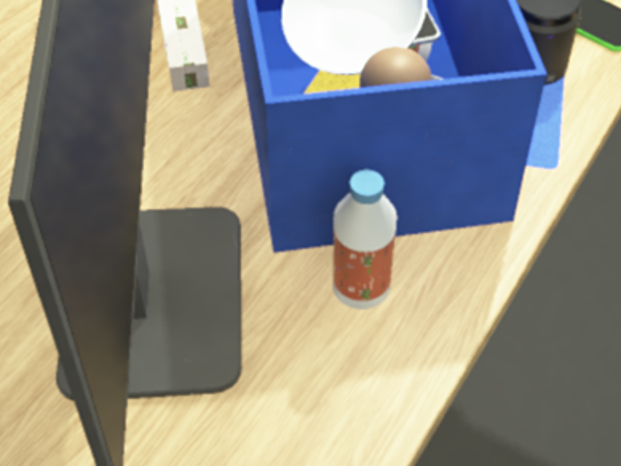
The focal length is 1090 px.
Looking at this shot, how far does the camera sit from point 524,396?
1.82m

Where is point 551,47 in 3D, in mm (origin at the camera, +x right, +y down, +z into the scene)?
(278, -214, 1232)

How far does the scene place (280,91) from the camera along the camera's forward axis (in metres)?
1.28

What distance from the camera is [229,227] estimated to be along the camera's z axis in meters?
1.15

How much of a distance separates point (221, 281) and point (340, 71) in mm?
242

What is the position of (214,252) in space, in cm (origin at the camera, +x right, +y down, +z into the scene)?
(-9.6, 2.0, 112.8)

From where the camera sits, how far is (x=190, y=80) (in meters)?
1.27

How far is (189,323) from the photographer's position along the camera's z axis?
1.08 m

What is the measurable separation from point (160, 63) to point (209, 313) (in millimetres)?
372

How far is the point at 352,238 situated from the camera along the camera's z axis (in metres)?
1.01

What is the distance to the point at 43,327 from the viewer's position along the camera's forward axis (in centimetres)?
108.7

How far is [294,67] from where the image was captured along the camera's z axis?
1304 millimetres

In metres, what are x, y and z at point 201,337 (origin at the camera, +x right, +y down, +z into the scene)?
(-0.103, 0.099, 1.066)

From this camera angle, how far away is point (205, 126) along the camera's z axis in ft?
4.10
